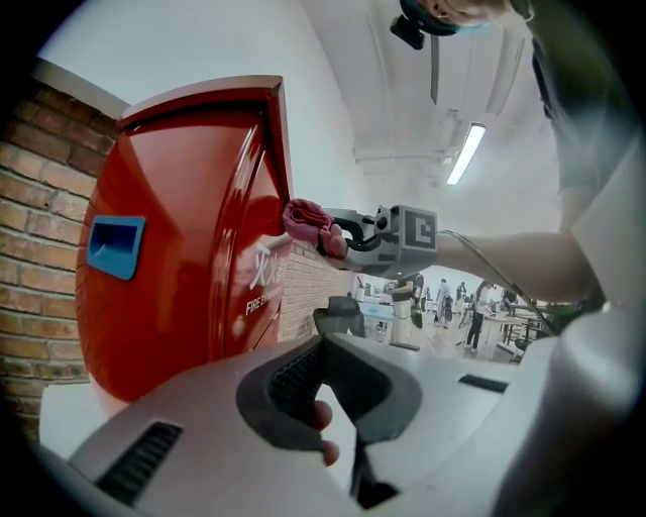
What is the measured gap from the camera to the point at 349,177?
5.208ft

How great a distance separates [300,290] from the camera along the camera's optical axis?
3.751 feet

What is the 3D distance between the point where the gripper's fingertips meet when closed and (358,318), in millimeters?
1373

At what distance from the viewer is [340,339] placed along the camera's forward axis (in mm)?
95

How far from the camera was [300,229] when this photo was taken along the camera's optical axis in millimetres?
205

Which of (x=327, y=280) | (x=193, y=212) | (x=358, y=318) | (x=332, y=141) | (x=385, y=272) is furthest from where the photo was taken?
(x=327, y=280)

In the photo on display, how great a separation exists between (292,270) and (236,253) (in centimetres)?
93.6

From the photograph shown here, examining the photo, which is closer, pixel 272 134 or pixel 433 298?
pixel 272 134

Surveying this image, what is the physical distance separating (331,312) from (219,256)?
1.261 meters

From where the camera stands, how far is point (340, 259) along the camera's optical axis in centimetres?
17.8

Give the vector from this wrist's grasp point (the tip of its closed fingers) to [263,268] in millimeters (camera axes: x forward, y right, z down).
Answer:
(48, -70, -44)

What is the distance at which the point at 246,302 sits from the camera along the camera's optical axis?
11.9 cm

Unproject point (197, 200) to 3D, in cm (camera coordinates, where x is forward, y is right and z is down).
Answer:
(6.4, -6.5, -3.1)

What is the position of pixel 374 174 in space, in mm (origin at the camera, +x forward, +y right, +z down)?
(2456, 960, -1543)

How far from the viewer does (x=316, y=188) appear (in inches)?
36.13

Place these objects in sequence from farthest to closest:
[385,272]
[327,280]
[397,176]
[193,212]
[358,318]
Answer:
[397,176] → [327,280] → [358,318] → [385,272] → [193,212]

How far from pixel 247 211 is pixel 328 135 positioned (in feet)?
4.247

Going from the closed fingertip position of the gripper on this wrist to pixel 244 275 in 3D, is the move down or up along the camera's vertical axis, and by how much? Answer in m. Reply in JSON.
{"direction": "up", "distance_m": 0.042}

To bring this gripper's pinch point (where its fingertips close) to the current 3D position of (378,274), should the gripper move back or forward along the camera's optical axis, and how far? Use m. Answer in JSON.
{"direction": "forward", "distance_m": 0.081}

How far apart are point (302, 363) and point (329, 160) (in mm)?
1286

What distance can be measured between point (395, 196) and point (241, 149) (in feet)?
10.415

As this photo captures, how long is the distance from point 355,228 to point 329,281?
5.073 ft

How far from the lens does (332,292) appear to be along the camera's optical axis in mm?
1910

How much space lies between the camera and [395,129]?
1426mm

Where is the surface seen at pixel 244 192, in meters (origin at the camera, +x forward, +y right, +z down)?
(0.086, -0.049, -0.043)

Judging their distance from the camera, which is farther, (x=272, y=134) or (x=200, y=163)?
(x=272, y=134)

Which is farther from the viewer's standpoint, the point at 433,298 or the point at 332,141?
the point at 433,298
